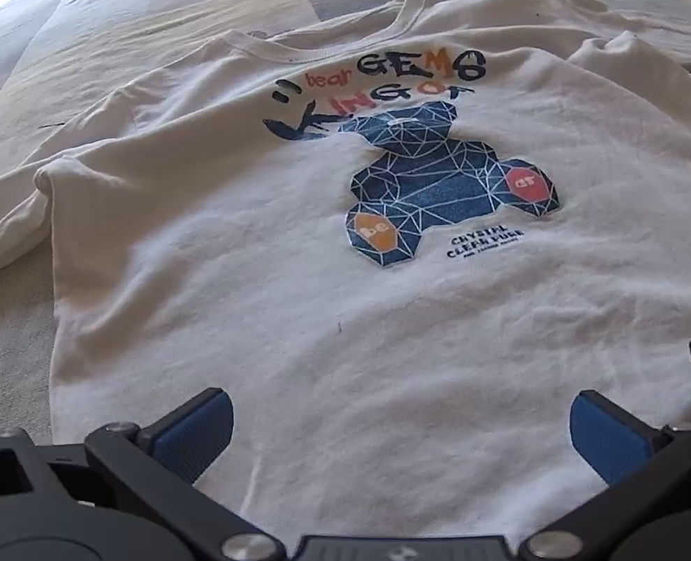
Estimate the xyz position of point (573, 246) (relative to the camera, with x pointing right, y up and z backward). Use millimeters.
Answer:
(97, 14, -208)

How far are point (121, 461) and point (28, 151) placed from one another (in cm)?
35.1

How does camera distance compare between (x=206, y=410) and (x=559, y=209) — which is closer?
(x=206, y=410)

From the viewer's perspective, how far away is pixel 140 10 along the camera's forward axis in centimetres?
52.2

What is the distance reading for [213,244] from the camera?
238mm

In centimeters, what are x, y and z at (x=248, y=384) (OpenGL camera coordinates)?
(-3.6, -3.8, -18.8)

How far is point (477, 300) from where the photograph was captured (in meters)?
0.197

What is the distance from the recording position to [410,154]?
0.264 meters

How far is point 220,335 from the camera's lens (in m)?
0.205

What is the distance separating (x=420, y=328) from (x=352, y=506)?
0.071 meters

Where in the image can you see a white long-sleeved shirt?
(409, 304)

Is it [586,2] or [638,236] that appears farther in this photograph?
[586,2]

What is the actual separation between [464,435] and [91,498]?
0.385ft

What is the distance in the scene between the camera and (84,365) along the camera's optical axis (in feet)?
0.652

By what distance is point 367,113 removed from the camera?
300 millimetres

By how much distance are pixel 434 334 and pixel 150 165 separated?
181 mm

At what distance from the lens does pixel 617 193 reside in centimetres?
23.0

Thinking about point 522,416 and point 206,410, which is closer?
point 206,410
